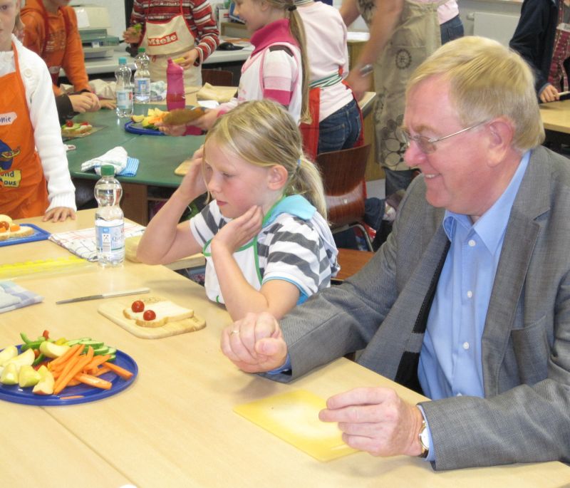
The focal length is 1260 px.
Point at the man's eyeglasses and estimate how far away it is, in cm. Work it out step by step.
Position in the image: (432, 141)
Edge pixels: (404, 143), (488, 121)
Apparent size = √((488 - 404)² + (143 - 121)²) = 87 px
Actual size ≈ 14.9 cm
Distance from the camera = focal length · actual size / apparent size = 1260 · 14.9 / 87 = 215.8 cm
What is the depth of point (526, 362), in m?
2.083
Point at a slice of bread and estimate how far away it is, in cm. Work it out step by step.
Position in the image: (160, 311)
Edge pixels: (122, 313), (193, 311)
Apparent size = √((193 - 122)² + (313 - 311)²) = 71 px
Actual size ≈ 13.2 cm
Distance from the camera = focal length · actual size / apparent size = 1260 · 13.2 / 71 = 234.3 cm
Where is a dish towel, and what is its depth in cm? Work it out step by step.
Position in the image: (87, 240)
Edge pixels: (50, 240), (144, 230)
Apparent size = √((144 - 50)² + (240 - 230)²) = 95 px
Actual size ≈ 20.5 cm
Distance from the camera = focal length · actual size / apparent size = 1260 · 20.5 / 95 = 271.9 cm
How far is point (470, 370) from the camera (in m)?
2.222
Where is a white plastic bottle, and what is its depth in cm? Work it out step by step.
Position in the image: (109, 219)
Edge pixels: (107, 165), (110, 266)
Apparent size = √((110 - 107)² + (266 - 165)²) = 101 px
Actual size ≈ 21.0 cm
Distance from the camera = focal length · actual size / apparent size = 1260 · 21.0 / 101 = 262.0 cm
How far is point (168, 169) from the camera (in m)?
3.504
